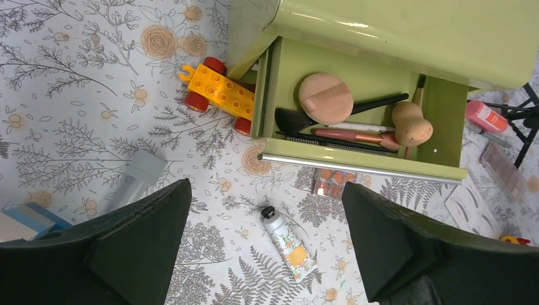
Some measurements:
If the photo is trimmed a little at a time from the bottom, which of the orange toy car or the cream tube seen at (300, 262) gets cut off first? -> the cream tube
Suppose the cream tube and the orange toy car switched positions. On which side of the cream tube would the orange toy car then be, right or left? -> right
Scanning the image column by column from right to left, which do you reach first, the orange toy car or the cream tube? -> the cream tube
